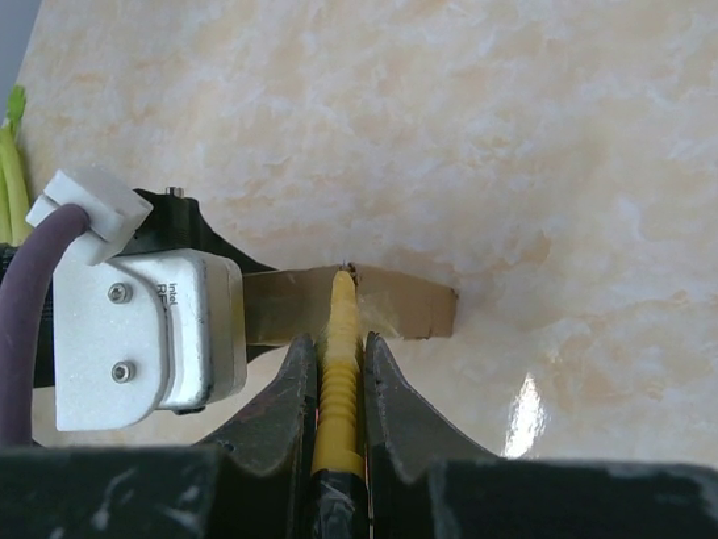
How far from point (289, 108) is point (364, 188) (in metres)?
0.107

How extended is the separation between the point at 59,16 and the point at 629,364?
725mm

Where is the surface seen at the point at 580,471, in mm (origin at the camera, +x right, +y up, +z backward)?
(15, -13, -33)

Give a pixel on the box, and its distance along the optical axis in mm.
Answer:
[401,305], 254 mm

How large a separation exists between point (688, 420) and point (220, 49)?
0.464 m

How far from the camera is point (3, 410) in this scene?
85mm

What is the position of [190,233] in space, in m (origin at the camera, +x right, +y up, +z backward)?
(-0.047, 0.010, -0.143)

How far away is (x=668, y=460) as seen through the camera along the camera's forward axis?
0.256 meters

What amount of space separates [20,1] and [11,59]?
76mm

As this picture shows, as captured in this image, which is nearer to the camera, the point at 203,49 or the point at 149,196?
the point at 149,196

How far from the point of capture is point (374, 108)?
38.3cm

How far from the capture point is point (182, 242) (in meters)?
0.138

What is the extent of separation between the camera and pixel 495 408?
0.302m

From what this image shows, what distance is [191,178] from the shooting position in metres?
0.464

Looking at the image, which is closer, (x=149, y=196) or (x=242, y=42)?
(x=149, y=196)

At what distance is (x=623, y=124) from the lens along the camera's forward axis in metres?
0.298

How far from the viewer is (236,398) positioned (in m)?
0.394

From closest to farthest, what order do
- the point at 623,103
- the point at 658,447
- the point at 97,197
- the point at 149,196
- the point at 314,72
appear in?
the point at 97,197
the point at 149,196
the point at 658,447
the point at 623,103
the point at 314,72
